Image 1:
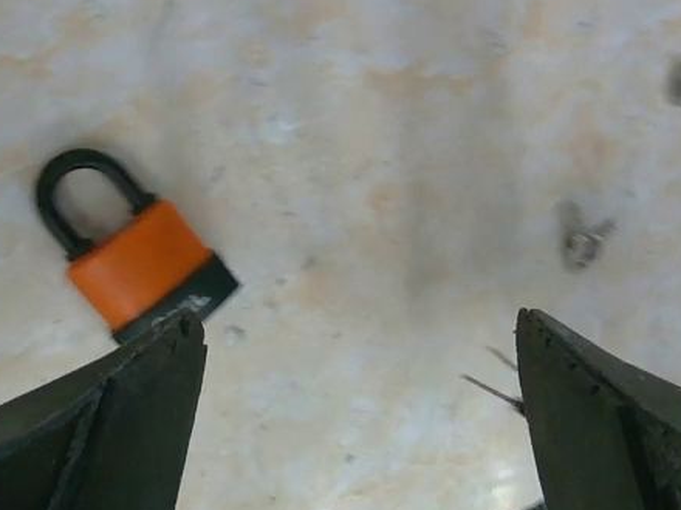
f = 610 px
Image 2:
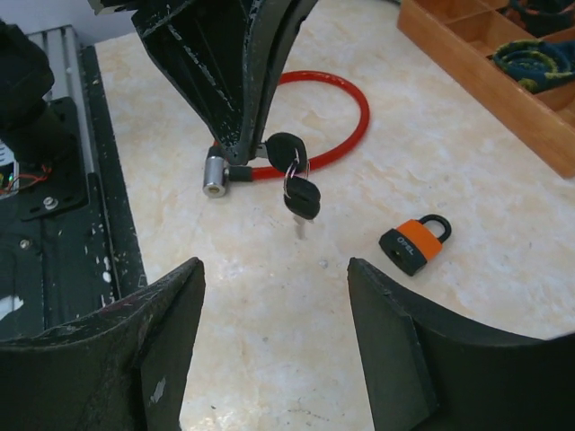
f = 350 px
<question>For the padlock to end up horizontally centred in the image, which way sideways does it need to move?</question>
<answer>left</answer>
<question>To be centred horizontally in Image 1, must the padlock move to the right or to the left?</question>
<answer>right</answer>
